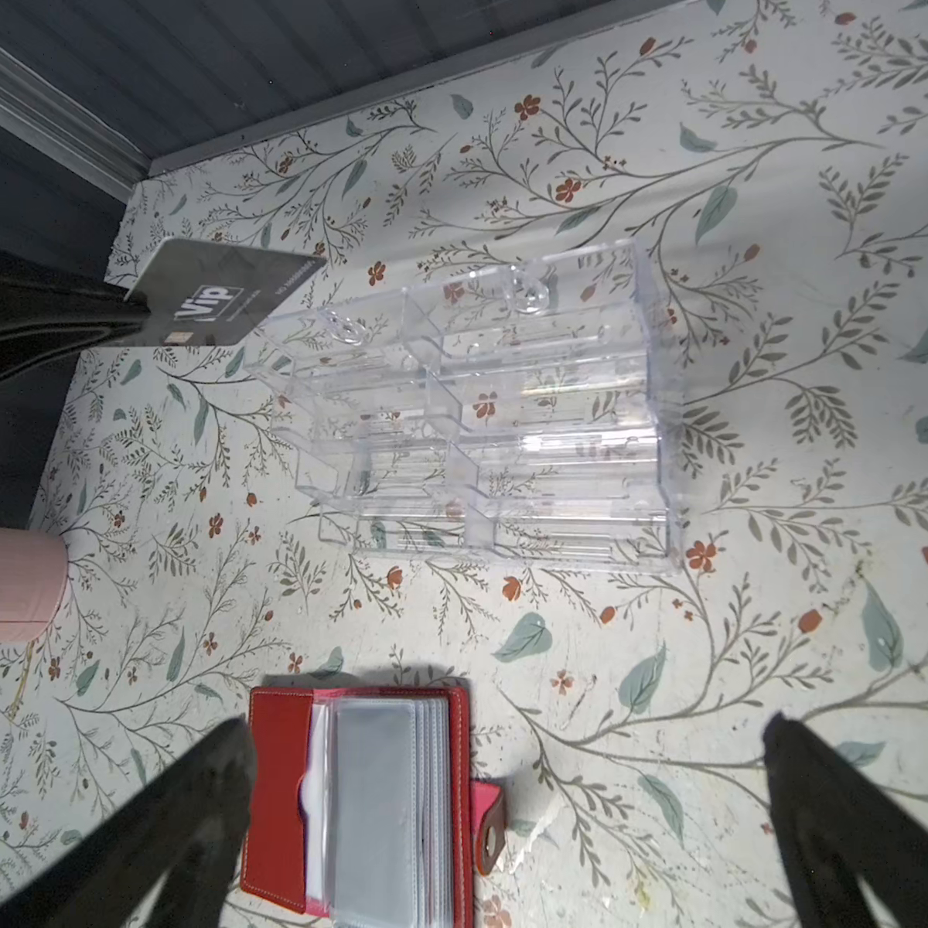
1. Where should a text box go to avoid covering the black card at (x=212, y=288), left or right?
Right.
2. If the black card at (x=212, y=288) were moved to the opposite side of the gripper, would it then be to the left of the gripper from the camera's view?
No.
